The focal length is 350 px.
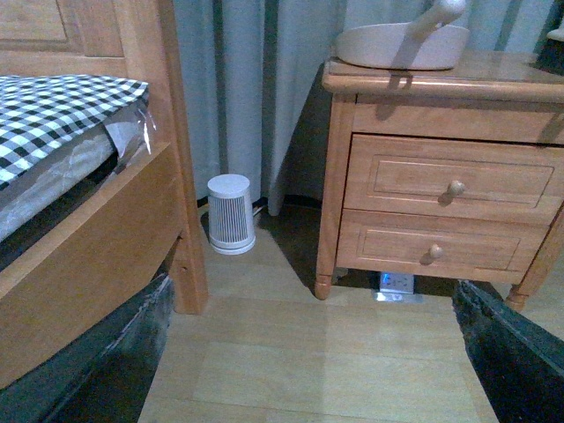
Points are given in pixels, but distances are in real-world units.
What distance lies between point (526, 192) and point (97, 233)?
2.126 ft

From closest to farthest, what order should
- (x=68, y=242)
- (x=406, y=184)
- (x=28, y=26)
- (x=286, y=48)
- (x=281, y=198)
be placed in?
1. (x=68, y=242)
2. (x=28, y=26)
3. (x=406, y=184)
4. (x=286, y=48)
5. (x=281, y=198)

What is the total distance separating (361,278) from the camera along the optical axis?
2.847 feet

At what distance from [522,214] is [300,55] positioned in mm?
578

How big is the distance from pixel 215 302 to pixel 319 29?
67.1 centimetres

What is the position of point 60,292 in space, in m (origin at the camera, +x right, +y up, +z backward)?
(-0.189, -0.065, -0.297)

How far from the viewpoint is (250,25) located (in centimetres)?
80.0

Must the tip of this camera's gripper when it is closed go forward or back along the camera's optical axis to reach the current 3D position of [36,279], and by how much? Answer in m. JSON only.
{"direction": "forward", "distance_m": 0.172}

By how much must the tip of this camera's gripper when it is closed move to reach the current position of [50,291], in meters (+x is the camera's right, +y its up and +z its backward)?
(-0.198, -0.040, -0.184)

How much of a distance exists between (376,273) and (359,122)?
44.5 centimetres

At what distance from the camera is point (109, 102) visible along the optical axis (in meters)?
0.414

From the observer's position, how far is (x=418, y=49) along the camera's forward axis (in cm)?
53.0

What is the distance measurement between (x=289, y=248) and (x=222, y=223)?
0.200 metres

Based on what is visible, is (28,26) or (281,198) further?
(281,198)

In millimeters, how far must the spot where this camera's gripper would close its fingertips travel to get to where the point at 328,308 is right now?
715

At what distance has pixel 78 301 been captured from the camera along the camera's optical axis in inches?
12.88

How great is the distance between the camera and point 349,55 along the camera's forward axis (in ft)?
1.995

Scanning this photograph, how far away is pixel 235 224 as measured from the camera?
2.934 feet

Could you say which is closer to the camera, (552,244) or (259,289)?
(552,244)

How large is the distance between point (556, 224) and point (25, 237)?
30.16 inches

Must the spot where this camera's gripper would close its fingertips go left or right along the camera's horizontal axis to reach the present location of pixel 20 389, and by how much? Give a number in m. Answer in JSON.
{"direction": "left", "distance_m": 0.054}

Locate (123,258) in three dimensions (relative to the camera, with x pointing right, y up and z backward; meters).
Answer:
(-0.185, -0.050, -0.410)

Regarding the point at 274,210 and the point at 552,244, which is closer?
the point at 552,244

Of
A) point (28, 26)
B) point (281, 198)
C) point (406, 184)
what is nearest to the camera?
point (28, 26)

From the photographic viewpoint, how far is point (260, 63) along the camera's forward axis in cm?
85.0

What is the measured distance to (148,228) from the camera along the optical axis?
0.475m

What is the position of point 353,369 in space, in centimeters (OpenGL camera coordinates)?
(13.7, -29.0, -66.3)
